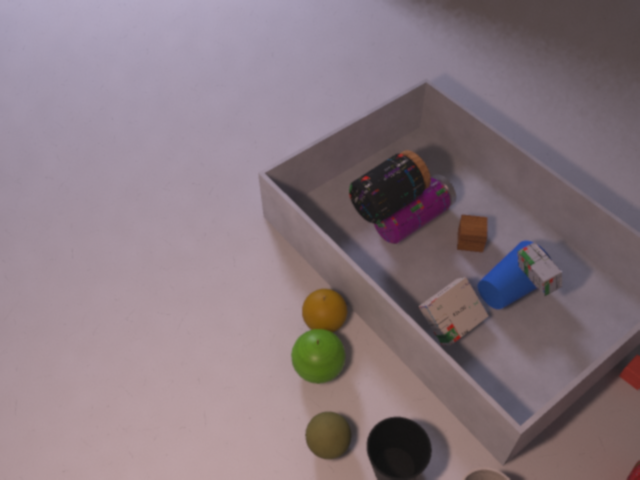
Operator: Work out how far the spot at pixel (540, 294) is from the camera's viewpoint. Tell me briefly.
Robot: Roughly 1157 millimetres from the viewpoint.
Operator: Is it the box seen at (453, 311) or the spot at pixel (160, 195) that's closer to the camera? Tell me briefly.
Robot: That's the box seen at (453, 311).
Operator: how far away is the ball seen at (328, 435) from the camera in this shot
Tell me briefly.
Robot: The depth is 948 millimetres.
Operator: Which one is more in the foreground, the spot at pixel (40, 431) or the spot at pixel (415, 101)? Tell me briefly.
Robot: It looks like the spot at pixel (40, 431) is nearer.
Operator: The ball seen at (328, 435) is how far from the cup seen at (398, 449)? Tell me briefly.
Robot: About 119 millimetres apart.
